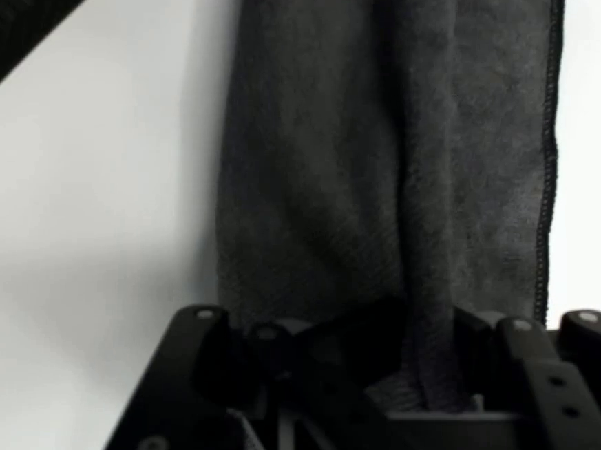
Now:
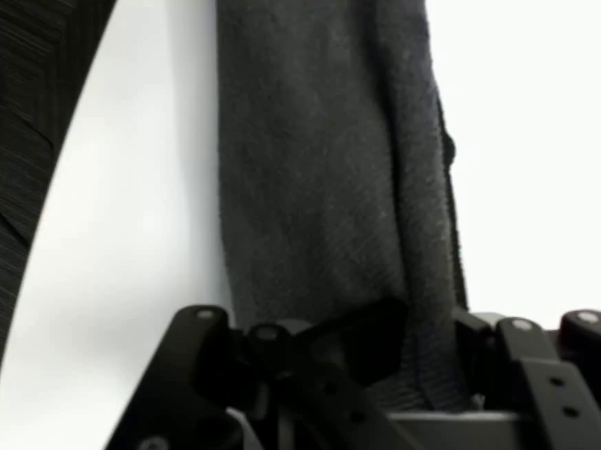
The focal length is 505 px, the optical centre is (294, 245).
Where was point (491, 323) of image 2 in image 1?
on the gripper
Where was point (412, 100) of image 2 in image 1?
moved
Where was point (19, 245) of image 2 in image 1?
out of view
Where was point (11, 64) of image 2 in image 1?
out of view
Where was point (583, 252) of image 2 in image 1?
out of view
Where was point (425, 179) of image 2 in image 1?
moved
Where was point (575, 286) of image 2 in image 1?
out of view
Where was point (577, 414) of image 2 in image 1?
on the gripper
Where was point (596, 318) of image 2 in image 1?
on the gripper
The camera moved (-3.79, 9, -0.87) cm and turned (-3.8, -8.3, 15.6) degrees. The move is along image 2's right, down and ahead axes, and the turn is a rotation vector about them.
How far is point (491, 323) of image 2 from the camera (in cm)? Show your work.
Match in image 1: it moves with the camera, so can't triangulate
Estimated depth ≈ 13.7 cm
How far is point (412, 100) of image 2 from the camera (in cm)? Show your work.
Match in image 1: it moved, so can't triangulate
Estimated depth ≈ 16.2 cm
